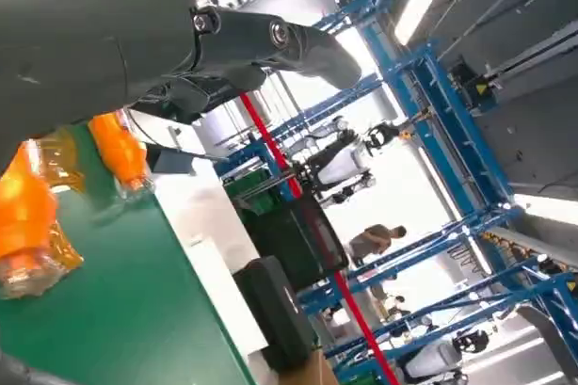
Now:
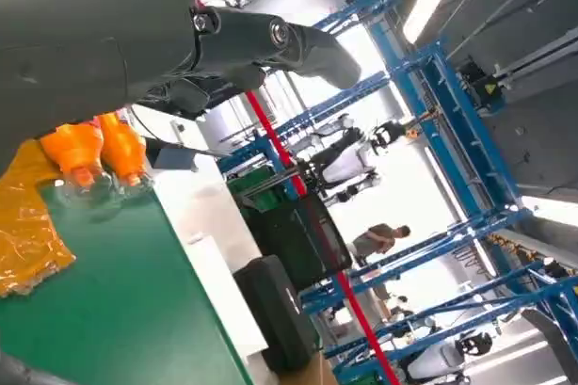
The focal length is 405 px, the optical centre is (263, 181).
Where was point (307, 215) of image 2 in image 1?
[303, 216]
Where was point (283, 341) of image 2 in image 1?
[283, 340]
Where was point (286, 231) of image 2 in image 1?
[283, 232]
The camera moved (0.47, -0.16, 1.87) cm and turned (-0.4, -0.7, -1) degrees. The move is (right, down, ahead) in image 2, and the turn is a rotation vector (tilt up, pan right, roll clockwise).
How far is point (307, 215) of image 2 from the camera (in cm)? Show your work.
Same point in image 1: (303, 216)
Lens distortion: small
Corrected for the turn = (303, 216) rotated by (0.4, 0.7, 1) degrees = (307, 214)
Shift in y = 214 - 215 = -1 px, too small to triangulate
Depth: about 191.2 cm
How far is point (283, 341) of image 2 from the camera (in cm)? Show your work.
Same point in image 1: (283, 340)
Lens distortion: small
Corrected for the turn = (283, 340) rotated by (0.4, 0.7, 1) degrees = (285, 337)
Shift in y = 337 - 341 = -4 px, too small to triangulate
Depth: about 90.2 cm
